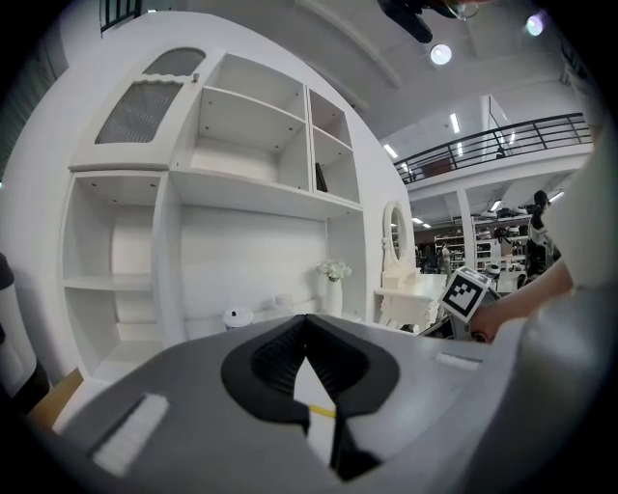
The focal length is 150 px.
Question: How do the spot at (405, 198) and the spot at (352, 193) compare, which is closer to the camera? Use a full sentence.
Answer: The spot at (405, 198) and the spot at (352, 193) differ in depth, and the closer of them is the spot at (352, 193).

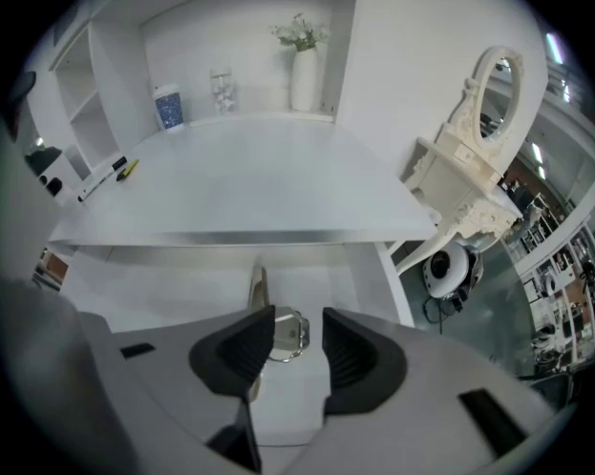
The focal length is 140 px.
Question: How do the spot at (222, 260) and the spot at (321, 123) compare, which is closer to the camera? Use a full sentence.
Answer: The spot at (222, 260) and the spot at (321, 123) differ in depth, and the closer of them is the spot at (222, 260).

